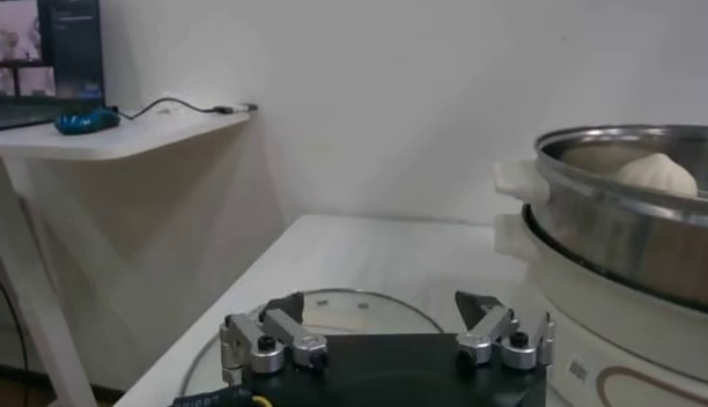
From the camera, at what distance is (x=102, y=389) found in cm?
125.6

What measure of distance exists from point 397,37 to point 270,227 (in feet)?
1.543

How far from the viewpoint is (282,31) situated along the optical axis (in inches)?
27.52

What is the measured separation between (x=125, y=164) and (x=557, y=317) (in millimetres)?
932

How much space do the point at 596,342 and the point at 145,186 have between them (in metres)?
0.931

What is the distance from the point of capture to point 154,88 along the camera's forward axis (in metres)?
0.808

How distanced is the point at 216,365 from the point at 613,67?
691 millimetres

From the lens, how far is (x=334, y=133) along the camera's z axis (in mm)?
737

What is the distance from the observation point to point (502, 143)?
66.1cm

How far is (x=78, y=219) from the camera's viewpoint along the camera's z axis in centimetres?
100.1

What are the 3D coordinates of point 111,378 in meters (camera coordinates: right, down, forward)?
(-0.785, 0.567, 1.224)

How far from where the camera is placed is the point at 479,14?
60.3 centimetres

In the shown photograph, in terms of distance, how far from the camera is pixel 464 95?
651 millimetres

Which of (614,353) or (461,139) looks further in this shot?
(461,139)

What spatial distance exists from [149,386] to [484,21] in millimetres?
669

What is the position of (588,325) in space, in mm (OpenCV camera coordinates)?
(189, 98, 298)

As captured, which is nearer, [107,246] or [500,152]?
[500,152]

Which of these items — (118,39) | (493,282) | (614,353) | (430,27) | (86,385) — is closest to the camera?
(614,353)

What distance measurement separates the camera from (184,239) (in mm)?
927

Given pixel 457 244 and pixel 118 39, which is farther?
pixel 118 39

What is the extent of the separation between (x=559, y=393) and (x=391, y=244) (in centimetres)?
34.8

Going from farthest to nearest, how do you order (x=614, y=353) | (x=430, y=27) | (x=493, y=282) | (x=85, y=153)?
(x=430, y=27), (x=493, y=282), (x=85, y=153), (x=614, y=353)

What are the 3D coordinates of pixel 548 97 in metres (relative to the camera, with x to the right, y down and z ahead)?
(0.320, -0.173, 0.616)
